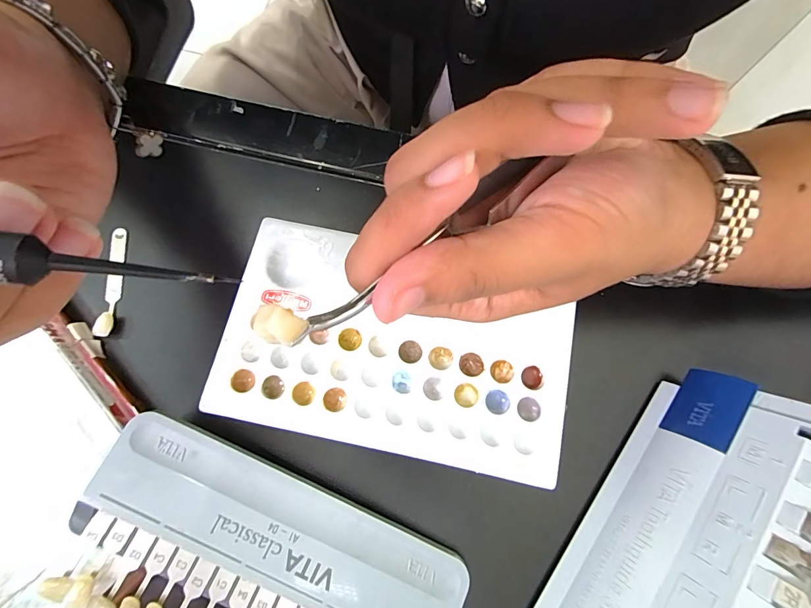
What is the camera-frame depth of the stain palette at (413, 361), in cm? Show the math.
Edges: (228, 314), (568, 390)
Real span across the view ≈ 15.4 cm
Span in the image = sqrt((568 - 228)^2 + (390 - 314)^2) = 348 px
Focal length ≈ 370 px
Distance from the camera = focal length * real span / span in the image = 370 * 15.4 / 348 = 16.4 cm
